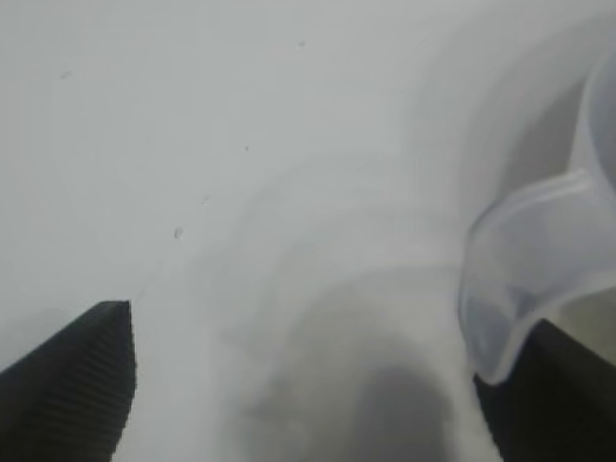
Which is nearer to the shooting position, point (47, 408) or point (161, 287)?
point (47, 408)

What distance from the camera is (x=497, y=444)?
11.7cm

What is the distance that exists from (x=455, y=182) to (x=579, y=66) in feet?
0.24

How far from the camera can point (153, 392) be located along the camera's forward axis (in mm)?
167

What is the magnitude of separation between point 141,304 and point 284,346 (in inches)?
1.83

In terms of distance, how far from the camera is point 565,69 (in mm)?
226

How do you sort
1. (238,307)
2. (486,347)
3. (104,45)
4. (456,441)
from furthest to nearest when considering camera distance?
1. (104,45)
2. (238,307)
3. (456,441)
4. (486,347)

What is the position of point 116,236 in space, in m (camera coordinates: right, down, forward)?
(-0.063, 0.002, 0.202)

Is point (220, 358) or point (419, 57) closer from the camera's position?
point (220, 358)

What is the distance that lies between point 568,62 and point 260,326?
0.15 m

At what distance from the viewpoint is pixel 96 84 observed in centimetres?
25.4

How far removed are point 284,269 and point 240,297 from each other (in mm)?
15

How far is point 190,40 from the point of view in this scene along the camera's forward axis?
0.27m

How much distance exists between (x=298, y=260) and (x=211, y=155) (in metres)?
0.06

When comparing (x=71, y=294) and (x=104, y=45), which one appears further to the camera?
(x=104, y=45)

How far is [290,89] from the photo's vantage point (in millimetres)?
238

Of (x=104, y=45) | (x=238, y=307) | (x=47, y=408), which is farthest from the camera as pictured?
(x=104, y=45)

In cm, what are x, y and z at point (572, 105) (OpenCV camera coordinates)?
(9.3, -4.4, 21.4)

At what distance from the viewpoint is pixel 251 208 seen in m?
0.20

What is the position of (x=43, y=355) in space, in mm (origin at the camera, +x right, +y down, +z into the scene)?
(-41, 19, 97)

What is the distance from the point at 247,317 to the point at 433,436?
0.196 feet

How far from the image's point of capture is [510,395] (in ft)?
0.36

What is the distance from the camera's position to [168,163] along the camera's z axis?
22.0cm
